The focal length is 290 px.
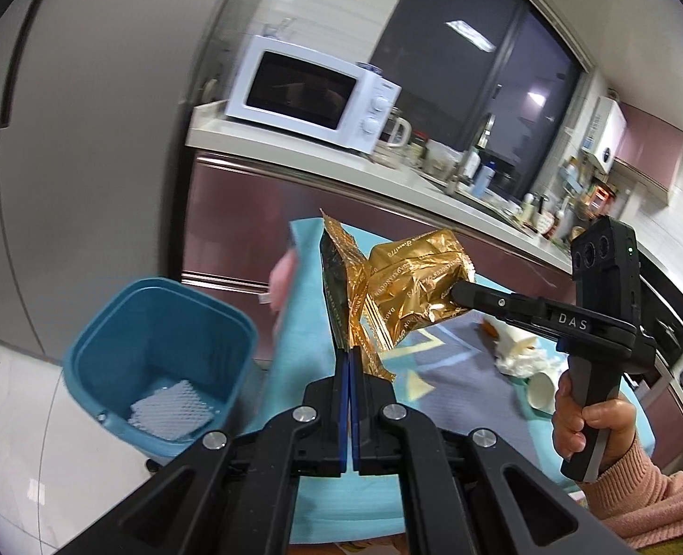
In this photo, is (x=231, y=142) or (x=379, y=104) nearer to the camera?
(x=231, y=142)

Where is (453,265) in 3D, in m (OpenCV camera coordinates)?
(0.086, -0.010, 0.211)

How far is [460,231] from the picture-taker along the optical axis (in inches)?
32.73

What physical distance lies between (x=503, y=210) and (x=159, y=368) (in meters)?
1.707

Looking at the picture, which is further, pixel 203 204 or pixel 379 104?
pixel 379 104

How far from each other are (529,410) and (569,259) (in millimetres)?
1723

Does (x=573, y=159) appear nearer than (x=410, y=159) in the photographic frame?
No

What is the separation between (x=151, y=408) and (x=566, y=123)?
248.4 cm

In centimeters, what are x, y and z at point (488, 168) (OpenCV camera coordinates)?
(75.7, -57.1, 127.8)

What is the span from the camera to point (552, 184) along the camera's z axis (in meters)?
1.515

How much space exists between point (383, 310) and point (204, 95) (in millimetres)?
642

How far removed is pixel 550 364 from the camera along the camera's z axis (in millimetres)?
307

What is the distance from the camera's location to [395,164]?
885mm

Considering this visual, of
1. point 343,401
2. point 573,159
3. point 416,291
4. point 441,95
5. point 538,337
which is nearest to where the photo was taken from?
point 343,401

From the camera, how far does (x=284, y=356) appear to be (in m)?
0.247

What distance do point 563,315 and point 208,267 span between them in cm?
74.6

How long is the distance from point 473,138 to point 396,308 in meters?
1.579

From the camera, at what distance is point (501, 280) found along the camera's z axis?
1.038 m

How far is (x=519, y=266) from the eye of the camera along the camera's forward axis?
1.018 m

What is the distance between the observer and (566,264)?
115.7cm

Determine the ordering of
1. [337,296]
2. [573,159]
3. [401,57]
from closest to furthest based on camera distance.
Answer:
[337,296] → [401,57] → [573,159]

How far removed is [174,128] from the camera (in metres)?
0.412

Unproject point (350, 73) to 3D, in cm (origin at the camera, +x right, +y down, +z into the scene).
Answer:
(2.4, -56.3, 65.0)
